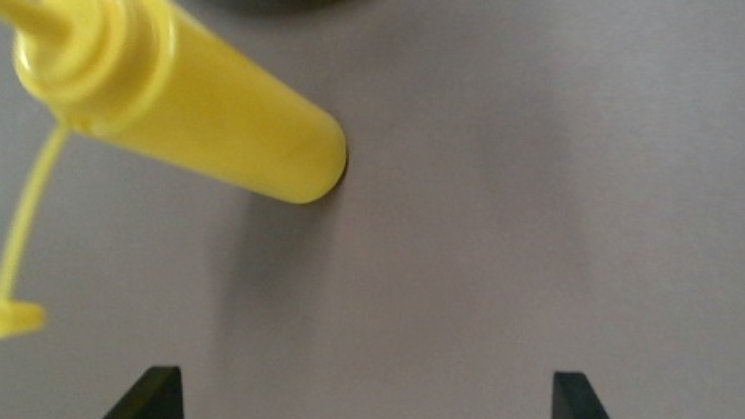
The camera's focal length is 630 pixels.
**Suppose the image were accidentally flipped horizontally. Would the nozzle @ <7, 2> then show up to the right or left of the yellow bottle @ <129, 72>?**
right

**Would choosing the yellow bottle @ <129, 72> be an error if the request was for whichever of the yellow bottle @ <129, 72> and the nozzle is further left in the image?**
yes

